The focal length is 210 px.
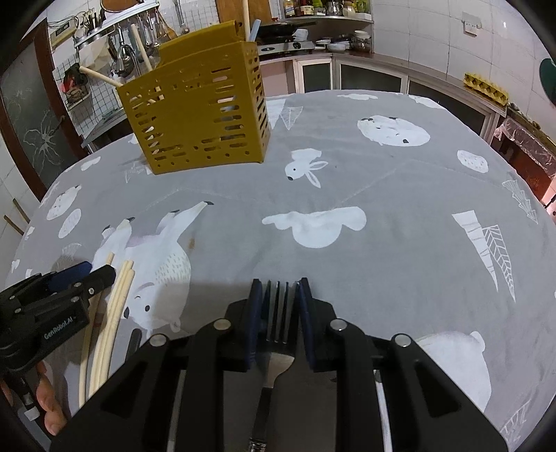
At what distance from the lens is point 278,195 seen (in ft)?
0.599

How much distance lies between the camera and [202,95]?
0.165m

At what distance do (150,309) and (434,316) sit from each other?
0.631 ft

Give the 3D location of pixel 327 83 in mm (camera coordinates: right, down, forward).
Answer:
(331, -976, 1180)

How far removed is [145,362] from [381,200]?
187 mm

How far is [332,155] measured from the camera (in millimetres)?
211

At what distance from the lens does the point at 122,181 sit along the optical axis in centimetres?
24.6

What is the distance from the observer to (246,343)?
0.070m

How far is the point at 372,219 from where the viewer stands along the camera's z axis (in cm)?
15.4

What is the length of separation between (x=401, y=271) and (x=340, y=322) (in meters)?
0.075

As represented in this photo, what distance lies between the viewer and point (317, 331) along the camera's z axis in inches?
2.96

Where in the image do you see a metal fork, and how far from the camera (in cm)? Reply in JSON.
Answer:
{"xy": [278, 313], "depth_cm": 11.5}

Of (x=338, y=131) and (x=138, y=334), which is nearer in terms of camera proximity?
(x=138, y=334)

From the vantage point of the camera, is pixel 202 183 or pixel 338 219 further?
pixel 202 183

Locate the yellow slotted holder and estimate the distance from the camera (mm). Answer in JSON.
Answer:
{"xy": [198, 115], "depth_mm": 182}

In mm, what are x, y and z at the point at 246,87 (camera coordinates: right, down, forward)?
(-29, -127, 161)

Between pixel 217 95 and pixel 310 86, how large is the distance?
50.04 inches

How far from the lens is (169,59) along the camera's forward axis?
18.2 centimetres

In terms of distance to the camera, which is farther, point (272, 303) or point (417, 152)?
point (417, 152)
